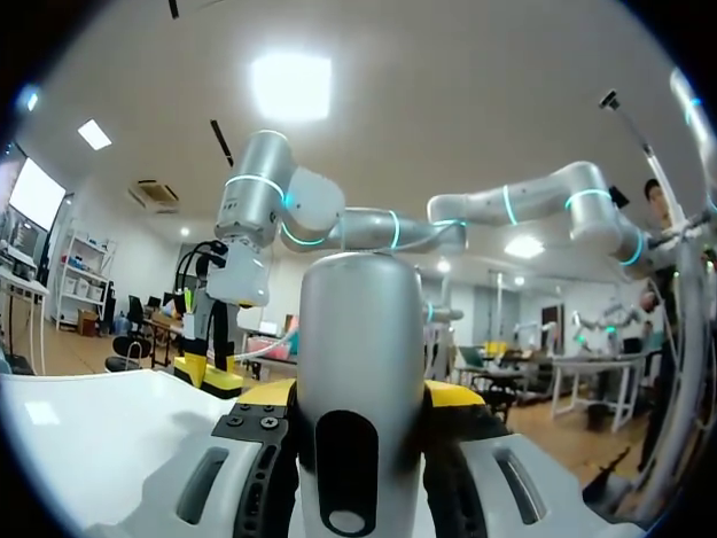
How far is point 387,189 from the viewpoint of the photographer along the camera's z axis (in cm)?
279.1

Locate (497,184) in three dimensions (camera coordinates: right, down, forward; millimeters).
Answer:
(1527, -962, 2265)

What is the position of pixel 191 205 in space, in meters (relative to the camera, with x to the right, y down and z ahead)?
(-2.881, -1.116, 3.362)

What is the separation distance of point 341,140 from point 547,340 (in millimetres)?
4872

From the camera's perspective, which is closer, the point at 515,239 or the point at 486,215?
the point at 486,215

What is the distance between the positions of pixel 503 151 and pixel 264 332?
460.8 cm

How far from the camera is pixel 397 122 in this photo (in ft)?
5.892

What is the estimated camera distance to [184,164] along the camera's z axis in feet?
7.613

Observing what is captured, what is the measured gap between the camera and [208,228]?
418.9 cm

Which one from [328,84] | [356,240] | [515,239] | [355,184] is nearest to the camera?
[356,240]

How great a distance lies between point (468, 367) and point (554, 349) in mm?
3120

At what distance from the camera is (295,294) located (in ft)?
15.854

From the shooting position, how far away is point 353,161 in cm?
236.4

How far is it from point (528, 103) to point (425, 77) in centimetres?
84.1

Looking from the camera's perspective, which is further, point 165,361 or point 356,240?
point 165,361

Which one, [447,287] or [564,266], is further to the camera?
[564,266]

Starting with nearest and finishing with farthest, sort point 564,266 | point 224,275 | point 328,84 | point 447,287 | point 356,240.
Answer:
point 224,275, point 356,240, point 328,84, point 447,287, point 564,266

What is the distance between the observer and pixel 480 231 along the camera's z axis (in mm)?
3263

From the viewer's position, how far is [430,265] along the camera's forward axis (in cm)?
470.8

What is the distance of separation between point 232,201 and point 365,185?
2.623 metres

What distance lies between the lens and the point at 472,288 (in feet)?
18.598

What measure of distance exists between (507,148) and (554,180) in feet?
6.289

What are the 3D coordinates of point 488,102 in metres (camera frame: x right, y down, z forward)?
(0.985, -1.308, 1.355)
